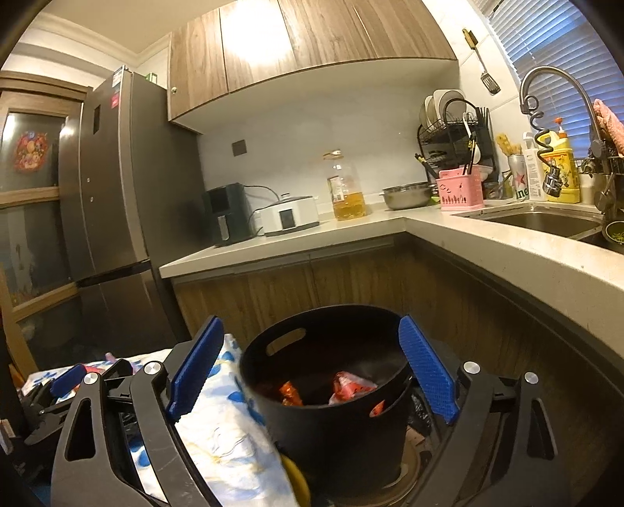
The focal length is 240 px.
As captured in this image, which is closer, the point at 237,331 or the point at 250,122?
the point at 237,331

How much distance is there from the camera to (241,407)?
11.72 inches

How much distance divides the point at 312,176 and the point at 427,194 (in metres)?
0.62

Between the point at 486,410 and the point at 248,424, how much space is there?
1.059ft

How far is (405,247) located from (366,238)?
13.9cm

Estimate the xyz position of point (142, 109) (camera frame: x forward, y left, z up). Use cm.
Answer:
(77.2, 78.9, 68.8)

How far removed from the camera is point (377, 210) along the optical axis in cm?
127.1

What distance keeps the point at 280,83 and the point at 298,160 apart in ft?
1.48

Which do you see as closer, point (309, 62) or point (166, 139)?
point (309, 62)

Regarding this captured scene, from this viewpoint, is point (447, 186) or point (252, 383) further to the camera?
point (447, 186)

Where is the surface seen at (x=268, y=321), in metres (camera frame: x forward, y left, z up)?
(0.883, 0.157, -0.252)

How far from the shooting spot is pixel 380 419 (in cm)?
20.1

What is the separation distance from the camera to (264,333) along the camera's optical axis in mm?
348

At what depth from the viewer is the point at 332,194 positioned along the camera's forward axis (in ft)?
3.62

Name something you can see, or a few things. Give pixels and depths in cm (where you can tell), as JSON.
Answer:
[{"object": "sink", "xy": [546, 222]}, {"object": "black trash bin", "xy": [332, 409], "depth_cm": 17.9}, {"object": "L-shaped kitchen counter", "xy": [429, 230], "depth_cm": 51.2}, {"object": "oil bottle", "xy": [346, 187], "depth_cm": 107.9}, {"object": "tall fridge", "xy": [116, 215], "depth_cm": 72.5}]

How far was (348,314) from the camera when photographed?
38.2 centimetres

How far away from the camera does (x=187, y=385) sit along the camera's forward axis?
2.66 inches

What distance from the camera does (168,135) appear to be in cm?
98.5
